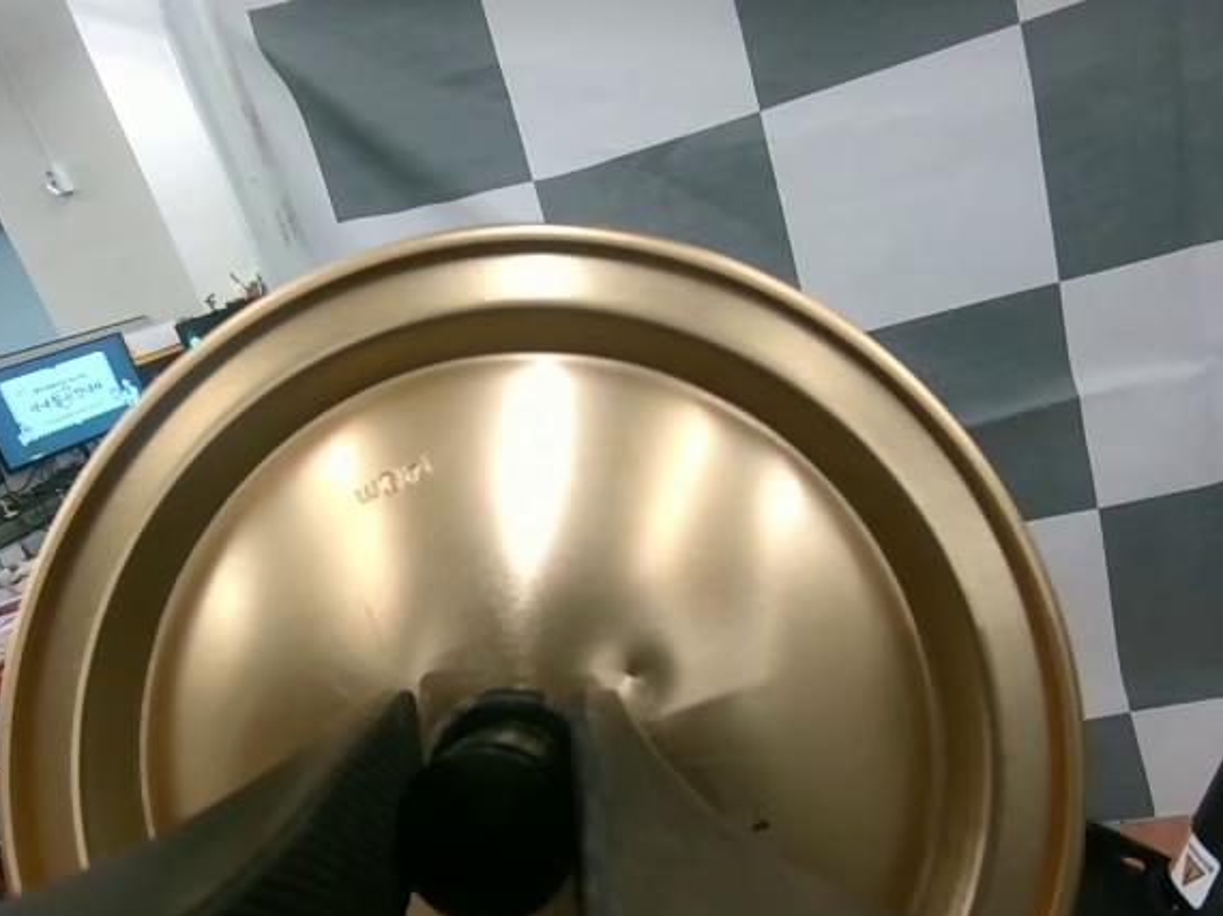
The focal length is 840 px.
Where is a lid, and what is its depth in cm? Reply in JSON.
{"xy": [543, 455], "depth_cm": 14.6}
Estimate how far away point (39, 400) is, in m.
3.052
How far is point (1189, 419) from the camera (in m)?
0.543
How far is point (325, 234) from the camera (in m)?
0.614
